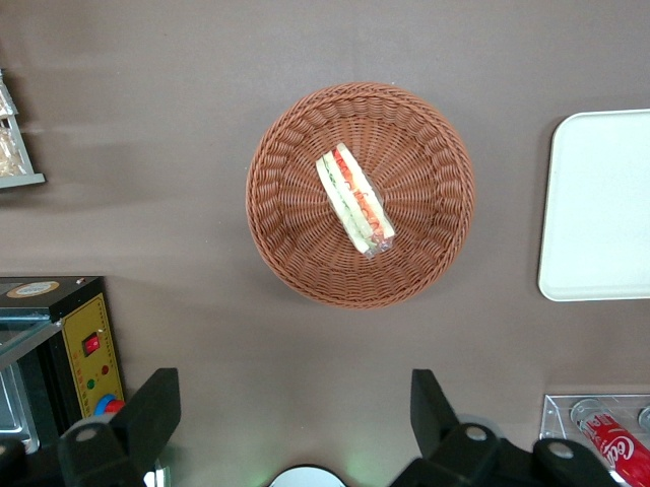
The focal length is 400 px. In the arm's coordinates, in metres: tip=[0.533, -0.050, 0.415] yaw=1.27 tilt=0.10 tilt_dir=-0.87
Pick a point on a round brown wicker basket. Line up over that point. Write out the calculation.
Round brown wicker basket: pixel (409, 151)
Going straight down, the gripper lands at: (332, 214)
Gap right in the image ~ 0.104 m
Gap up in the image ~ 0.084 m
Image right, in the arm's axes = (cos(yaw), sin(yaw)) = (cos(1.27), sin(1.27)) = (0.296, 0.955)
Image up, in the arm's axes = (-sin(yaw), cos(yaw)) = (-0.955, 0.296)
Move = gap right * image right + gap up * image up = 0.104 * (0.296, 0.955) + 0.084 * (-0.955, 0.296) = (-0.049, 0.124) m
Goal = tip + move = (0.533, -0.050) + (-0.049, 0.124) = (0.484, 0.074) m
Distance to move = sqrt((-0.049)**2 + 0.124**2) = 0.133 m
Lined up before moving (within 0.02 m)? 0.133 >= 0.02, so no
